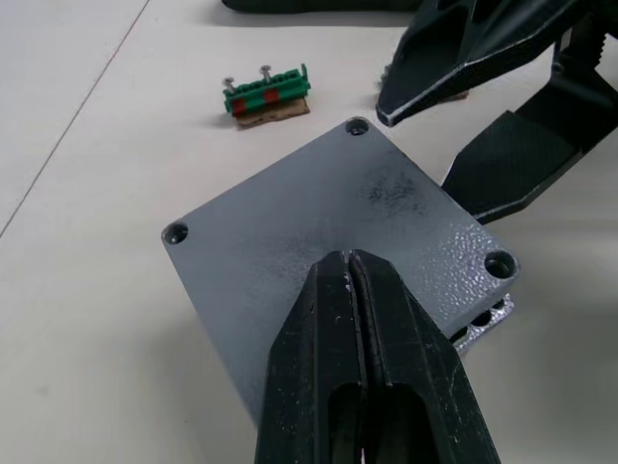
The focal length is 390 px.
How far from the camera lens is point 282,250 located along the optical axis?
0.371ft

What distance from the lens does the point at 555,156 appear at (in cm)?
11.9

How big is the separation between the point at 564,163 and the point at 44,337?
0.211m

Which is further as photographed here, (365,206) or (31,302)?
(31,302)

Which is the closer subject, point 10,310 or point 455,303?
point 455,303

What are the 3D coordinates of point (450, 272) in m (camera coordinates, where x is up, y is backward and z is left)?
(-0.011, -0.102, -0.037)

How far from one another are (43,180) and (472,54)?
0.232m

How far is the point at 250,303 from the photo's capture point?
0.106 meters

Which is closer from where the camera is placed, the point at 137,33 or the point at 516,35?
the point at 516,35

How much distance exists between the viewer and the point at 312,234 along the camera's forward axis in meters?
0.114

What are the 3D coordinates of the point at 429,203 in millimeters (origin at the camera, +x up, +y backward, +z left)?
(8, -112, -35)

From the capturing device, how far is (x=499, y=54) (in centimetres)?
8.3

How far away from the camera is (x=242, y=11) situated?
0.942ft

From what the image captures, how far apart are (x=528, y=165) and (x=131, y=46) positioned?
0.285 meters

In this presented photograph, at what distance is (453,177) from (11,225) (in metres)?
0.220

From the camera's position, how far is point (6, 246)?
19.9cm

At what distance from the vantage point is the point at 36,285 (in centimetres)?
18.4

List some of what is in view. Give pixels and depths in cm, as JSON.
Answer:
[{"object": "lid", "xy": [320, 219], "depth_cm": 11.6}]
